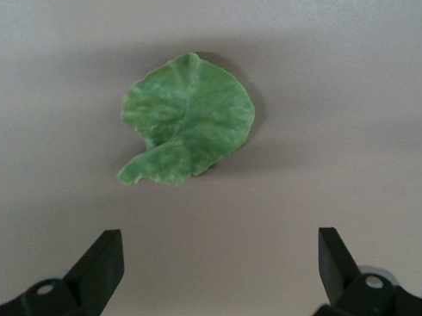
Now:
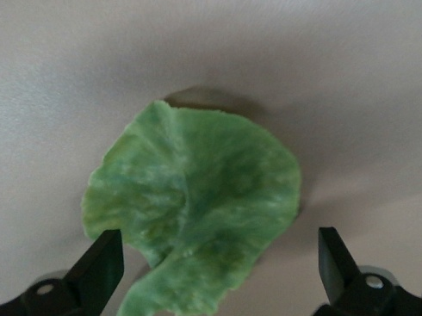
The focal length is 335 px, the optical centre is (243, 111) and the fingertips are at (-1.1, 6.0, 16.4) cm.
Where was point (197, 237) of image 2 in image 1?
[185, 136]
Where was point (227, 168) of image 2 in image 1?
[215, 103]
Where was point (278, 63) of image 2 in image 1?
[262, 53]
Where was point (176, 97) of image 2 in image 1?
[201, 54]
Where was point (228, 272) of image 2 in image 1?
[195, 163]
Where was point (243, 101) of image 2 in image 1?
[237, 68]
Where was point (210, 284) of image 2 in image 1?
[183, 166]
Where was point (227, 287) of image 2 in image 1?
[192, 171]
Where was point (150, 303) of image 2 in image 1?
[142, 169]
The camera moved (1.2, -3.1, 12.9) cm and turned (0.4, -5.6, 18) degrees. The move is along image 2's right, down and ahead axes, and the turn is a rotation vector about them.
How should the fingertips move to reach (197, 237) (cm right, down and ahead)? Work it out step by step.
Match in image 1: (185, 136)
Lens distortion: small
Without the rotation = (185, 136) rotated by (-0.4, 5.6, -18) degrees = (228, 150)
Parallax in y = 150 - 237 = -87 px
Pixels from centre = 150 - 111 = 39 px
Depth = (focal length × move down - pixels from centre × move ahead) / parallax = (335 × (-3.1) - 39 × 12.9) / (-87) = (-1038.5 - 503.1) / (-87) = -1541.6 / (-87) = 17.7 cm
Right of the camera = (x - centre x) × depth / focal length = (197 - 243) × 17.7 / 335 = -2.4 cm
Down from the camera = (y - centre y) × depth / focal length = (237 - 111) × 17.7 / 335 = 6.7 cm
From the fingertips = (right, down, depth) - fingertips = (-2.4, 6.7, 17.7) - (-1.1, 6.0, 16.4) = (-1.3, 0.7, 1.3) cm
Would closing now pinch that exact spot? maybe
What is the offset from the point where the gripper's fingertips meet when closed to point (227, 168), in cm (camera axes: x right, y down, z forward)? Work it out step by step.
Match in image 1: (215, 103)
Lens distortion: small
Without the rotation = (215, 103) rotated by (-0.4, 5.6, -18) degrees = (247, 109)
Parallax in y = 109 - 168 = -59 px
Pixels from centre = 109 - 111 = -2 px
Depth = (focal length × move down - pixels from centre × move ahead) / parallax = (335 × (-3.1) - (-2) × 12.9) / (-59) = (-1038.5 - (-25.8)) / (-59) = -1012.7 / (-59) = 17.2 cm
Right of the camera = (x - centre x) × depth / focal length = (227 - 243) × 17.2 / 335 = -0.8 cm
Down from the camera = (y - centre y) × depth / focal length = (168 - 111) × 17.2 / 335 = 2.9 cm
From the fingertips = (right, down, depth) - fingertips = (-0.8, 2.9, 17.2) - (-1.1, 6.0, 16.4) = (0.3, -3.1, 0.8) cm
Would closing now pinch that exact spot? no
